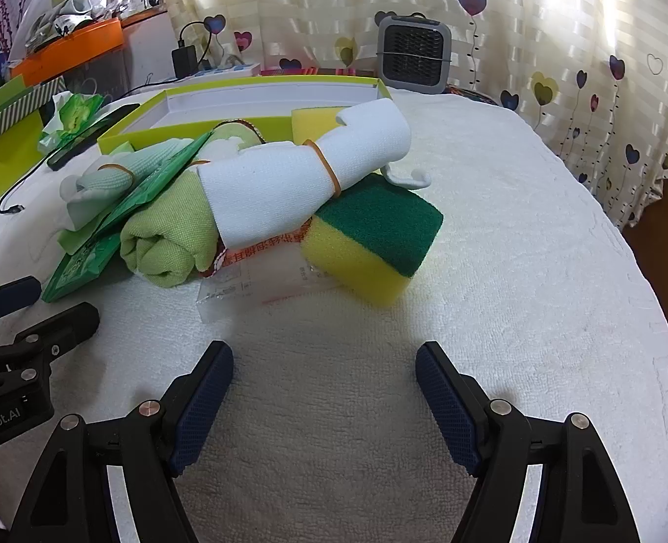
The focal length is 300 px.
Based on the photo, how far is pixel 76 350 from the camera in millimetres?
109

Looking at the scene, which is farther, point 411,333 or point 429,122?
point 429,122

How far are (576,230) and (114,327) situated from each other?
0.320 m

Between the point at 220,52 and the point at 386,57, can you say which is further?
the point at 220,52

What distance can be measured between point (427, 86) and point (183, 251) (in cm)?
45.0

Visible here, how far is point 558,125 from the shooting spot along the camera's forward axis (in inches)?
19.39

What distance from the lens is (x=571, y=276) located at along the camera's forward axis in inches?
5.96

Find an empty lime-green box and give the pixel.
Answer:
(147,128)

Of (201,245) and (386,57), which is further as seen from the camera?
(386,57)

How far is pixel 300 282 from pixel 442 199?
121 millimetres

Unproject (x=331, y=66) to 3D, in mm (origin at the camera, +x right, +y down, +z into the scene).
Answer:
(-2, -421, 518)

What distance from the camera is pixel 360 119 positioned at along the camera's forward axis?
0.113 meters

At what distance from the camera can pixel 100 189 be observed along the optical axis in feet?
0.436

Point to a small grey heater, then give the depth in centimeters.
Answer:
[415,55], 36.3 centimeters

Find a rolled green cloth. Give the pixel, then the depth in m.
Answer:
[167, 244], 0.116 m

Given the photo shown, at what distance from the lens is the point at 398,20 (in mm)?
337

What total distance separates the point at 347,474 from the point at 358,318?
6.6 cm

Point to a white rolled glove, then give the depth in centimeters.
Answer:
[295, 185], 10.3 centimeters

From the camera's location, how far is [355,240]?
0.119 meters

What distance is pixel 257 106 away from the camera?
0.988 ft

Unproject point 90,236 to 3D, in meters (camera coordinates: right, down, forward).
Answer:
(-0.152, -0.021, 0.143)
